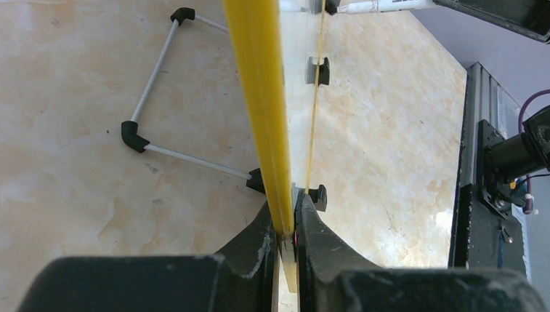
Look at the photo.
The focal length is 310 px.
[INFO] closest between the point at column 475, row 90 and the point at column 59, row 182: point at column 59, row 182
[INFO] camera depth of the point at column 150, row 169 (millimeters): 231
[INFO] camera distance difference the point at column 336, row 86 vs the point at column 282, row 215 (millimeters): 291
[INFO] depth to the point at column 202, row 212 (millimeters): 236
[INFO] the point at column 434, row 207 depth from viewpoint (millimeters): 383
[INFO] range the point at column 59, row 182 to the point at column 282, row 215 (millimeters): 171
